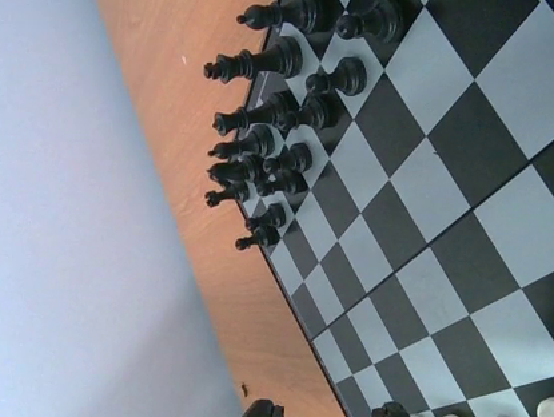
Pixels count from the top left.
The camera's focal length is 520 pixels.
50 cm: is the spot at <106, 52> farther than that from the camera? Answer yes or no. Yes.
Distance from camera: which is greater, the spot at <202, 221> or the spot at <54, 32>? Reply in plain English. For the spot at <202, 221> versus the spot at <54, 32>, the deeper object is the spot at <54, 32>.
Which lies at a shorter distance from the camera: the spot at <343, 112> or the spot at <305, 250>? Reply in plain English. Weighing the spot at <343, 112> against the spot at <305, 250> for camera distance, the nearer is the spot at <343, 112>.
depth from camera for the spot at <243, 38>
(in centimetres) Reply in plain English. The spot at <243, 38> has a depth from the camera of 33.6 cm.
Tell me how far into the scene the spot at <390, 7> sits, measured from the camera. (in centimetres) Reply in plain English. From where the picture was taken, the spot at <390, 7> is about 18.3 cm away.
I need the actual distance from the spot at <202, 221> to the spot at <54, 32>, not the on-screen one. (in centimetres) Reply in plain English. The spot at <54, 32> lies at a distance from the spot at <202, 221> of about 33.3 cm.
